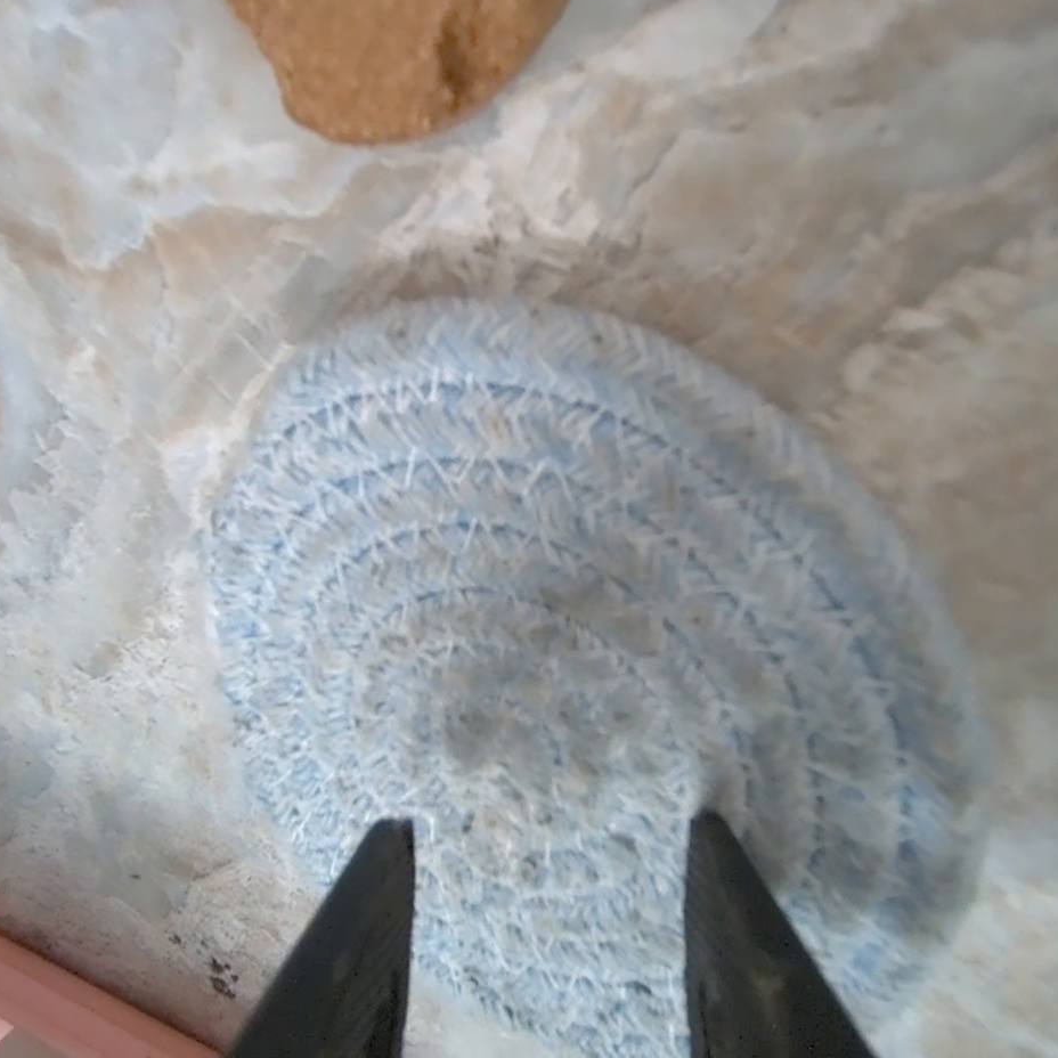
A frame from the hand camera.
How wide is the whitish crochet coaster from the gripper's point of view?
The whitish crochet coaster has a width of 10.1 centimetres.
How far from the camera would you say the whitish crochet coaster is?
In camera coordinates, the whitish crochet coaster has a depth of 8.9 centimetres.
